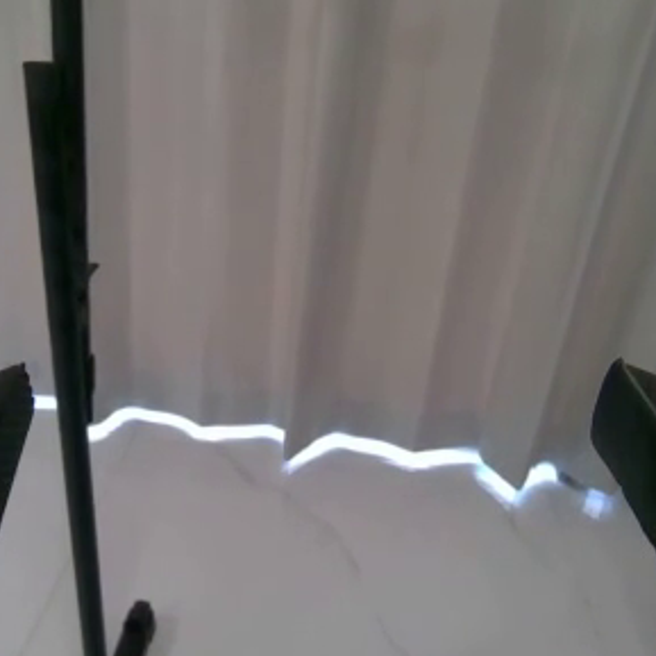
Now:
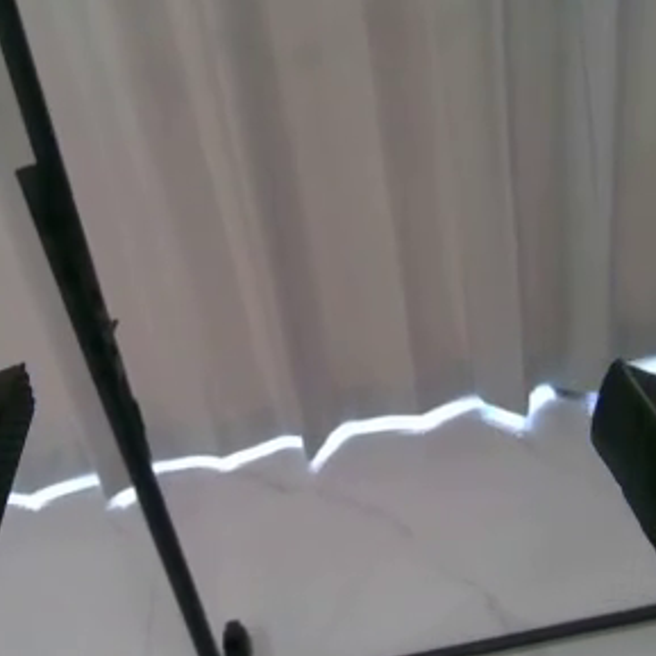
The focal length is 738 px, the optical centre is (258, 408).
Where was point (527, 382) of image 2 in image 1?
[533, 456]
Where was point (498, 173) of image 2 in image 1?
[580, 233]
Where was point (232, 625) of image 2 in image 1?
[141, 605]
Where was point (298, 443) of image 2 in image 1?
[280, 438]
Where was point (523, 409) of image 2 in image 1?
[519, 482]
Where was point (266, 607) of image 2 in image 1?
[184, 599]
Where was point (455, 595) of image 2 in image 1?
[378, 653]
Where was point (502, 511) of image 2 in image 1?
[459, 582]
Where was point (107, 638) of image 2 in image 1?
[16, 573]
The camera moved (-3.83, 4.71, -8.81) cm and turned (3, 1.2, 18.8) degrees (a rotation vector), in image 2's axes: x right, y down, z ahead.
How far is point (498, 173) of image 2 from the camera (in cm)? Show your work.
In image 1: (580, 233)
Lens distortion: small
With the camera's turn undone = (580, 233) rotated by (-3, -1.2, -18.8) degrees = (492, 185)
Shift in y = 185 - 173 = 12 px
Pixels from centre = 185 - 408 = -223 px
Depth = (focal length * move down - pixels from centre * move ahead) / shift = (738 * 4.71 - (-223) * (-8.81)) / 12 = (3475.98 - 1964.63) / 12 = 1511.35 / 12 = 125.9 cm
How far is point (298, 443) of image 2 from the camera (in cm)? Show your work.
In image 1: (280, 438)
Lens distortion: small
With the camera's turn undone = (280, 438) rotated by (-3, -1.2, -18.8) degrees = (280, 470)
Shift in y = 470 - 443 = 27 px
Pixels from centre = 470 - 408 = 62 px
Depth = (focal length * move down - pixels from centre * move ahead) / shift = (738 * 4.71 - 62 * (-8.81)) / 27 = (3475.98 - (-546.22)) / 27 = 4022.2 / 27 = 149.0 cm
